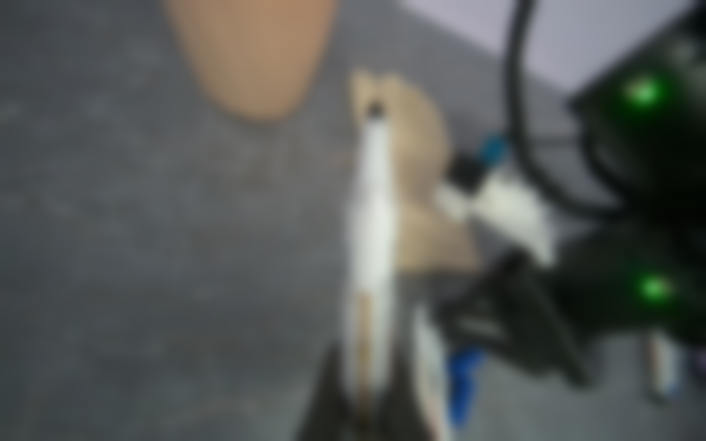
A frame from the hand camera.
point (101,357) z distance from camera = 15.0 centimetres
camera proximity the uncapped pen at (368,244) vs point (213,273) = The uncapped pen at (368,244)
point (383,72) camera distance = 35.4 centimetres
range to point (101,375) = 14.7 centimetres
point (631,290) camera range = 12.5 centimetres
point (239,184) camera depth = 22.0 centimetres
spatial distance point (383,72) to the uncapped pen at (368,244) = 36.0 centimetres
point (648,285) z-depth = 12.1 centimetres
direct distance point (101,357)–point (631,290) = 29.9 centimetres
